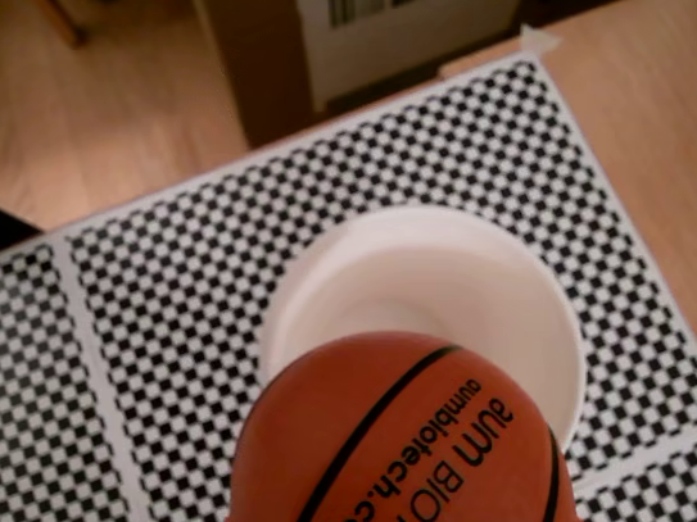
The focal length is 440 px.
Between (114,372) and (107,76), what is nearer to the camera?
(114,372)

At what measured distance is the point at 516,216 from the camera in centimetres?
24.0

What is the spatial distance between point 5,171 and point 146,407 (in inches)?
29.78

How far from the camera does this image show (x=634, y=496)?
21.3cm

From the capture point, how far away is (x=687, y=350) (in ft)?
0.748

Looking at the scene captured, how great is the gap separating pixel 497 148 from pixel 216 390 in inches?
7.65

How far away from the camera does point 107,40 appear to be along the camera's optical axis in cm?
80.3

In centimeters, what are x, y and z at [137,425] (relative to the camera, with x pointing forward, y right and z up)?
(21.2, -10.4, -8.1)

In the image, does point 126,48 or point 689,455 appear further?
point 126,48

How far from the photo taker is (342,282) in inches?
5.96

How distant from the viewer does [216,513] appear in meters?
0.205

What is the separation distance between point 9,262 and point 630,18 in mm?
367

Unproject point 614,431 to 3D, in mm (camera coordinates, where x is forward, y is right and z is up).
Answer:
(219, 129, -83)

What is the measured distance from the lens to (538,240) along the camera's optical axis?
23.7 cm

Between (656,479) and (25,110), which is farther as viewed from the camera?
(25,110)

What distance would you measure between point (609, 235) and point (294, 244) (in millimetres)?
163

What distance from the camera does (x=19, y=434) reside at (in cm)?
20.8
